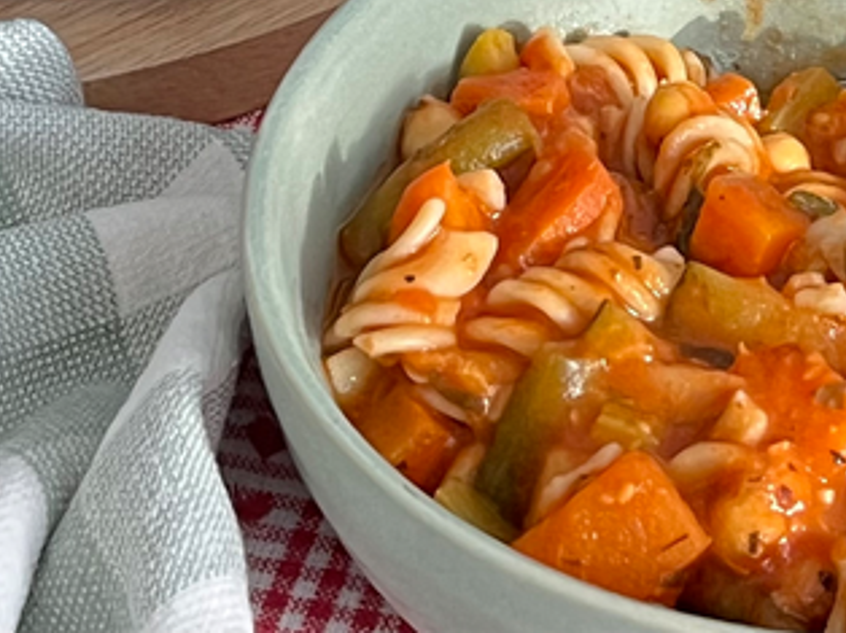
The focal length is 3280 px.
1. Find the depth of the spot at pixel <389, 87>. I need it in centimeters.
46.0 centimeters.
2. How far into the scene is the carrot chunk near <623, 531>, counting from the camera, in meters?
0.393 meters.
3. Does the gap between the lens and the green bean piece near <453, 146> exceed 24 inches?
No.
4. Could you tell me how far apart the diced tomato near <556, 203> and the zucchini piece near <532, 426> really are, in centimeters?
4.1 centimeters.
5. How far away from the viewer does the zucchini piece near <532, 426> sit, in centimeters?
41.1 centimeters.
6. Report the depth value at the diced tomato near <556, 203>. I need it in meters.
0.442 meters.
